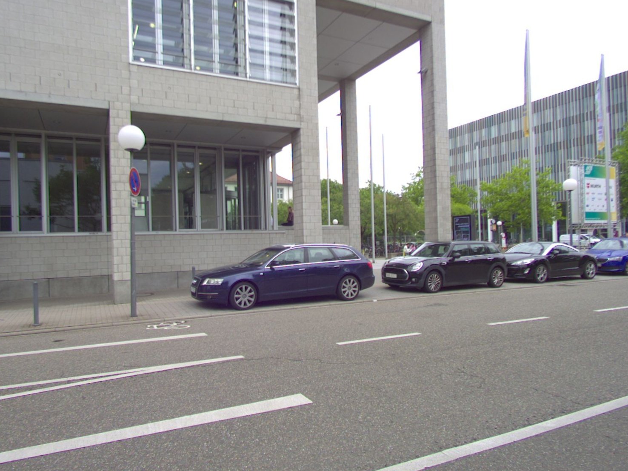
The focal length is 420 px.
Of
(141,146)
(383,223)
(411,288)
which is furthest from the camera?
(383,223)

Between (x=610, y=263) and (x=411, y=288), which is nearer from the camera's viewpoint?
(x=411, y=288)

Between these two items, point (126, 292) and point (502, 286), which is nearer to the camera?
point (126, 292)

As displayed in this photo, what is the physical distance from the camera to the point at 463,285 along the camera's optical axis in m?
12.9

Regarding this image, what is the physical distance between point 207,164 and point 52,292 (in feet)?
26.7

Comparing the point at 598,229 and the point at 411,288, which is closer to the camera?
the point at 411,288

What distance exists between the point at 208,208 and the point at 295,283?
22.1ft

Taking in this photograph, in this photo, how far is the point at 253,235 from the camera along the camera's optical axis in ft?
55.3

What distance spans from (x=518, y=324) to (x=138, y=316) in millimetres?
7690

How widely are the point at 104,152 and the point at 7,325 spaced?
19.9 ft

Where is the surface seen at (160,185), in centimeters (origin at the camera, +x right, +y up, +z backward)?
(-844, 267, -2262)

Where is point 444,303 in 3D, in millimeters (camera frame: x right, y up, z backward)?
(3340, -1699, -11249)

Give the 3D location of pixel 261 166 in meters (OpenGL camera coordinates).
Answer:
(-1.91, 2.45, -15.44)

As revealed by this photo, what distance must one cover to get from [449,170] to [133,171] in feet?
36.9

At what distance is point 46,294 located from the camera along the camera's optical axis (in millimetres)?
11510

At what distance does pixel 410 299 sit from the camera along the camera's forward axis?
12.0m

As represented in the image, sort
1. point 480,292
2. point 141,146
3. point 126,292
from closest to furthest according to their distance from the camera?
point 141,146
point 126,292
point 480,292

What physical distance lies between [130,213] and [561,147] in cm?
9223

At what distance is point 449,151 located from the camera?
1582 cm

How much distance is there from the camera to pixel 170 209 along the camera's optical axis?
14731 mm

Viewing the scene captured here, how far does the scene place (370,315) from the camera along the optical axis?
31.0 ft

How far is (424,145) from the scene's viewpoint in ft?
52.2

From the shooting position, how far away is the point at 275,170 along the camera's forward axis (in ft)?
52.3
